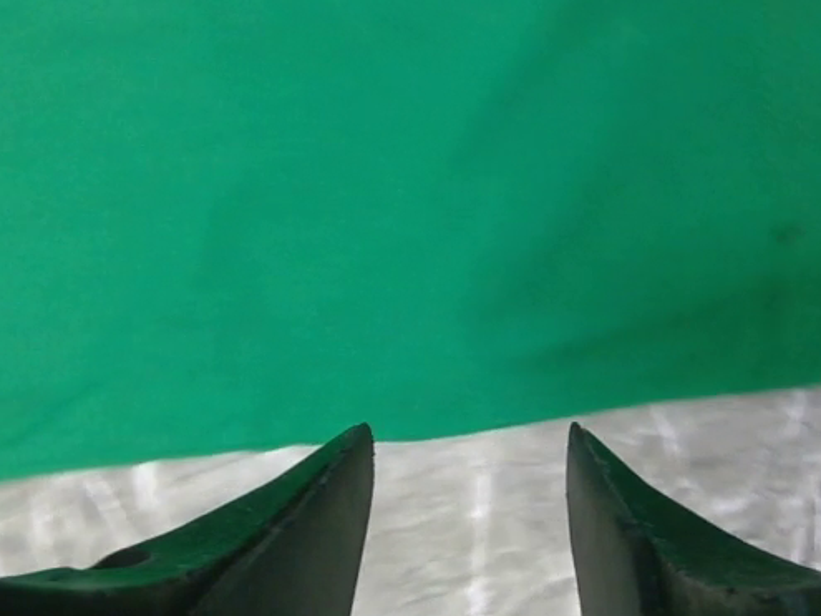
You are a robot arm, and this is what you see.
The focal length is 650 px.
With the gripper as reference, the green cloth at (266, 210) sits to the left.
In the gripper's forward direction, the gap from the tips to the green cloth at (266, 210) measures 3.0 inches.
